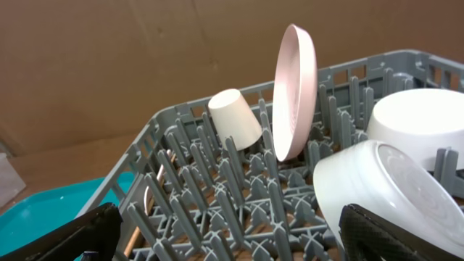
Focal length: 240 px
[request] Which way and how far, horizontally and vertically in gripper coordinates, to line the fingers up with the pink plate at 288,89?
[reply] right: 9.9cm, down: 3.4cm
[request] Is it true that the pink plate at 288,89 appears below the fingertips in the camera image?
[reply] no
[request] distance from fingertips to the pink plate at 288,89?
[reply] 34.3cm
